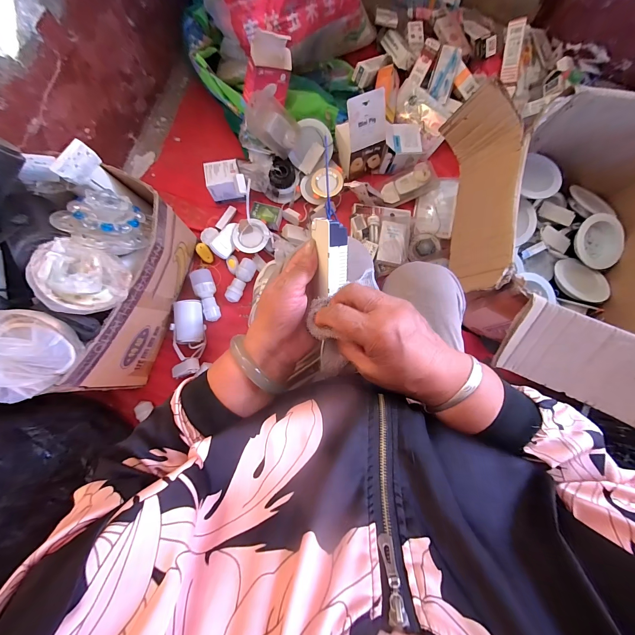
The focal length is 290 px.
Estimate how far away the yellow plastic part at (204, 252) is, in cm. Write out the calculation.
Edges: (197, 243), (211, 264)
Real size: about 7.2 cm
Size in pixels = sqrt((211 - 197)^2 + (264 - 243)^2) = 25 px
Distance from the camera = focal length * real size / size in pixels = 290 * 7.2 / 25 = 83.5 cm
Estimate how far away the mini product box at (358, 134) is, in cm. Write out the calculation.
Edges: (360, 94), (360, 177)
Real size: about 23.0 cm
Size in pixels = 177 - 94 = 83 px
Distance from the camera = focal length * real size / size in pixels = 290 * 23.0 / 83 = 80.4 cm
